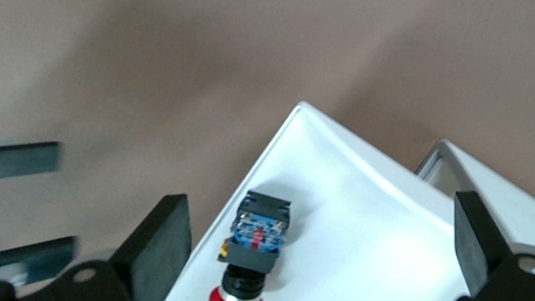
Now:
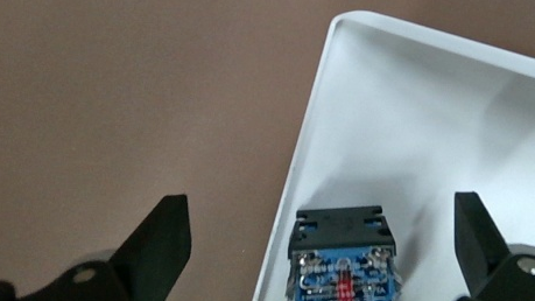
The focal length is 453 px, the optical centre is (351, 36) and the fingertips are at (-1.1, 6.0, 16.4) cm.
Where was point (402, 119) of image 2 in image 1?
[317, 161]
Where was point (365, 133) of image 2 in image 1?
[296, 164]
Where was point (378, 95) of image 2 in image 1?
[309, 150]
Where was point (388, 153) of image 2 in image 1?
[305, 177]
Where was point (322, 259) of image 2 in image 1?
[252, 218]
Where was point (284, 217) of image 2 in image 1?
[240, 192]
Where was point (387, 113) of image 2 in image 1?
[310, 156]
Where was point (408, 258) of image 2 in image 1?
[297, 230]
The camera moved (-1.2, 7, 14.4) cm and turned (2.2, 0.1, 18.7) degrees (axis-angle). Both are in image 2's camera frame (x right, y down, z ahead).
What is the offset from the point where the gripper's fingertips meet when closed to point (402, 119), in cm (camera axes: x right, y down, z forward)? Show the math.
Match in image 1: (317, 161)
Lens distortion: small
Without the rotation = (317, 161) rotated by (-2.2, -0.1, -18.7) degrees = (361, 184)
Parallax in y = 184 − 119 = 65 px
Pixels from centre = 184 − 36 = 148 px
Depth = (focal length × move down − pixels from centre × move ahead) ÷ parallax = (453 × 7 − 148 × 14.4) ÷ 65 = (3171 − 2131.2) ÷ 65 = 1039.8 ÷ 65 = 16.0 cm
Right of the camera = (x − centre x) × depth ÷ focal length = (402 − 351) × 16.0 ÷ 453 = 1.8 cm
Down from the camera = (y − centre y) × depth ÷ focal length = (119 − 36) × 16.0 ÷ 453 = 2.9 cm
Offset = (right, down, depth) − fingertips = (1.8, 2.9, 16.0) − (-1.1, 6.0, 16.4) = (2.9, -3.1, -0.4) cm
Between the fingers? no
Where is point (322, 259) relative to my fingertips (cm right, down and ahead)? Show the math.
Match in image 1: (252, 218)
Lens distortion: small
Without the rotation = (252, 218) rotated by (-2.2, -0.1, -18.7) degrees = (317, 261)
Parallax in x = 317 − 322 = -5 px, too small to triangulate
Depth ≈ 14.0 cm
Right of the camera = (x − centre x) × depth ÷ focal length = (322 − 351) × 14.0 ÷ 453 = -0.9 cm
Down from the camera = (y − centre y) × depth ÷ focal length = (259 − 36) × 14.0 ÷ 453 = 6.9 cm
Offset = (right, down, depth) − fingertips = (-0.9, 6.9, 14.0) − (-1.1, 6.0, 16.4) = (0.2, 0.9, -2.4) cm
Between the fingers? yes
